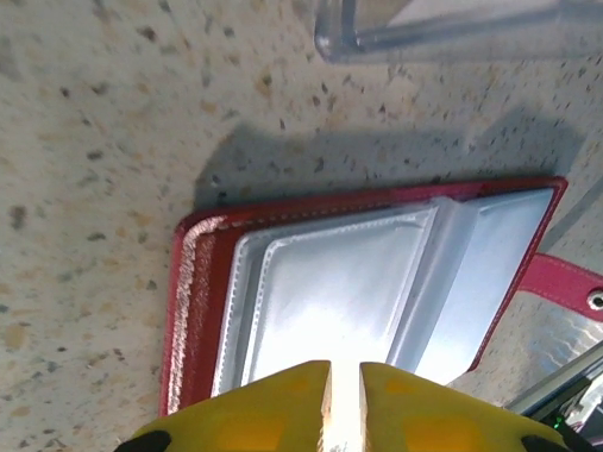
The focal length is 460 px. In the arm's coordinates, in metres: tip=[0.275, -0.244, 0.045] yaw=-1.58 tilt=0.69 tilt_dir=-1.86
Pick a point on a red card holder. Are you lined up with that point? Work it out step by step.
Red card holder: pixel (208, 234)
Going straight down, the gripper lands at: (276, 308)
Gap right in the image ~ -0.010 m
Gap up in the image ~ 0.026 m
Image right, in the arm's axes = (cos(yaw), sin(yaw)) = (cos(-1.58), sin(-1.58)) = (-0.009, -1.000)
Image up, in the arm's axes = (-sin(yaw), cos(yaw)) = (1.000, -0.009)
Move = gap right * image right + gap up * image up = -0.010 * (-0.009, -1.000) + 0.026 * (1.000, -0.009) = (0.026, 0.010) m
New position = tip + move = (0.275, -0.244) + (0.026, 0.010) = (0.301, -0.234) m
Distance to move = sqrt(0.026**2 + 0.010**2) = 0.028 m
Lined up (within 0.02 m)? 0.028 >= 0.02, so no
